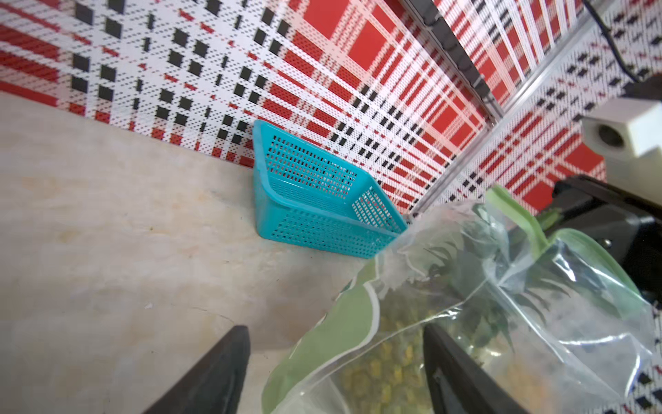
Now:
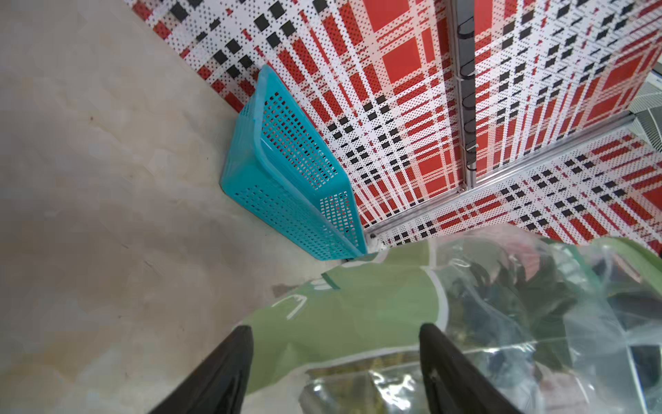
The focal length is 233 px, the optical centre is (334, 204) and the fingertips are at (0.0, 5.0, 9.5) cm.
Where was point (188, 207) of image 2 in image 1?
[239, 261]
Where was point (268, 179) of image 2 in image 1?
[290, 211]
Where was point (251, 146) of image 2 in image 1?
[264, 192]
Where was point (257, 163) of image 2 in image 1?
[274, 203]
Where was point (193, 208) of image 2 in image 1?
[244, 260]
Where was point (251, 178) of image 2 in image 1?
[277, 216]
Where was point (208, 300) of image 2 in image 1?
[279, 328]
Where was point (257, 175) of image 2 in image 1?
[280, 212]
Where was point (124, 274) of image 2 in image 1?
[208, 330]
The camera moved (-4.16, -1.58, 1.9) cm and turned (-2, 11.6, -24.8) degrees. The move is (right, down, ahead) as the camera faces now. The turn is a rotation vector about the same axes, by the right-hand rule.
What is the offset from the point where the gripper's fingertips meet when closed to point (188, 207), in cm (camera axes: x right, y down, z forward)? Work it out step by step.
Same point in image 1: (239, 261)
Lens distortion: small, but non-square pixels can throw off triangulation
Depth ≈ 28.3 cm
Right of the camera = (x − centre x) × depth ÷ focal length = (188 − 334) × 28.3 ÷ 233 = -17.7 cm
Down from the camera = (y − centre y) × depth ÷ focal length = (207 − 204) × 28.3 ÷ 233 = 0.4 cm
Offset = (right, down, depth) − fingertips = (-17.7, 0.4, 28.3) − (0.0, 5.0, 9.5) = (-17.7, -4.6, 18.8) cm
If I closed now, would that point be between the fingertips? no
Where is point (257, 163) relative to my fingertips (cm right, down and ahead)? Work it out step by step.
Same point in image 1: (274, 203)
Lens distortion: small
Corrected for the turn = (274, 203) rotated by (2, -11.6, 24.8) degrees = (230, 157)
Shift in x = 230 − 257 = -27 px
Pixels from centre = 230 − 334 = -104 px
Depth = (focal length × move right − pixels from centre × move ahead) ÷ shift = (233 × (-4.16) − (-104) × 1.9) ÷ (-27) = (-969.28 − (-197.6)) ÷ (-27) = -771.68 ÷ (-27) = 28.6 cm
Right of the camera ≈ -9.5 cm
Down from the camera ≈ -4.7 cm
Offset = (right, down, depth) − fingertips = (-9.5, -4.7, 28.6) − (0.0, 5.0, 9.5) = (-9.5, -9.7, 19.1) cm
If I closed now, would that point be between the fingertips? no
